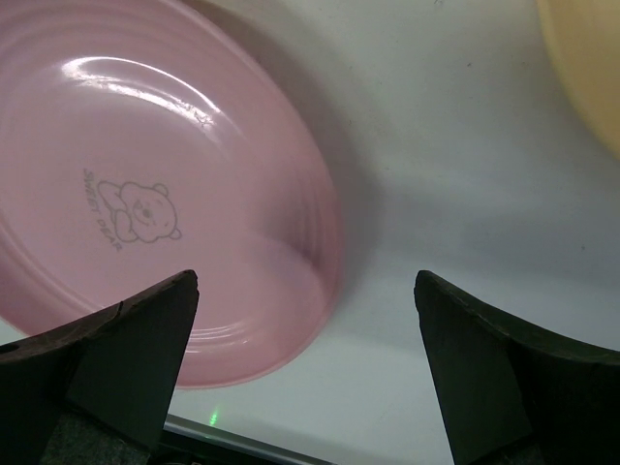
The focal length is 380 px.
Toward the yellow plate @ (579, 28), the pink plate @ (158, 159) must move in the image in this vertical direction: up.
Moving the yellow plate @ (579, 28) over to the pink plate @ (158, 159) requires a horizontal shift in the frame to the left.
